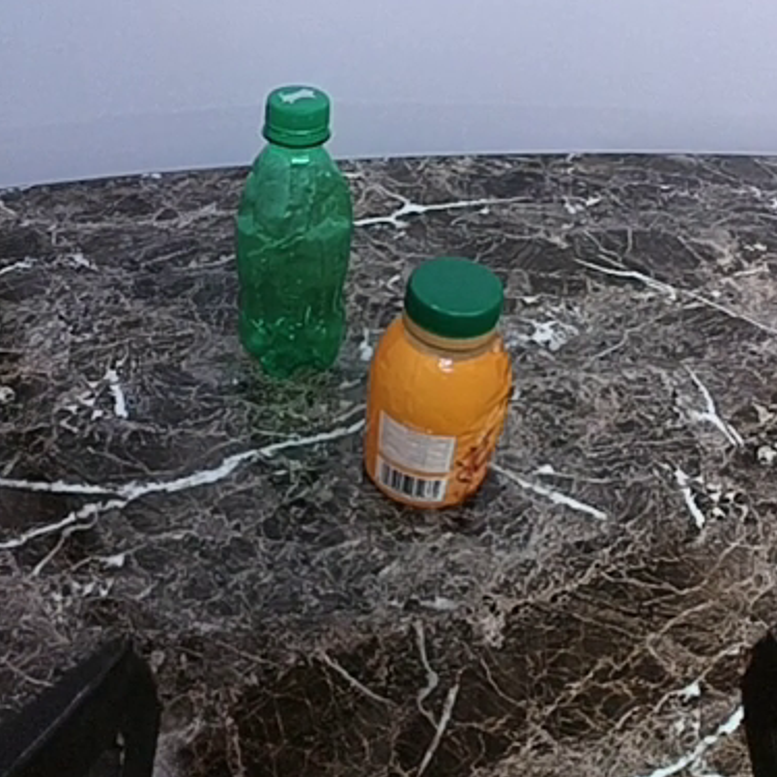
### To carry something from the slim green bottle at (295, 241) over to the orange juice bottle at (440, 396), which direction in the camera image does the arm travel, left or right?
right

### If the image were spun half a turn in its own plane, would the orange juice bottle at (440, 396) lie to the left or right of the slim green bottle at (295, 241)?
left

